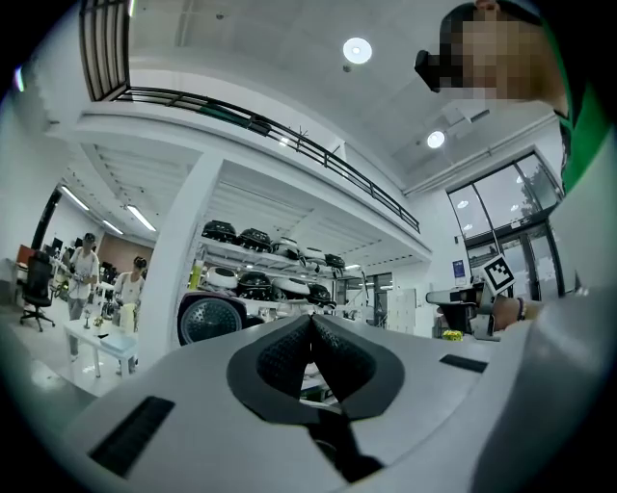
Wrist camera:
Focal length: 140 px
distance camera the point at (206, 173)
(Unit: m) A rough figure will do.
1.07 m
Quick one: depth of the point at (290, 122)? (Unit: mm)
3067 mm
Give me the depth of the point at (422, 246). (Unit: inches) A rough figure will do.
137 in
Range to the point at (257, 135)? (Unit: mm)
1348 mm
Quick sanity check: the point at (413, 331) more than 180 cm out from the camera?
Yep
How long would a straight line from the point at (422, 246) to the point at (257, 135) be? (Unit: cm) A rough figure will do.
447 cm
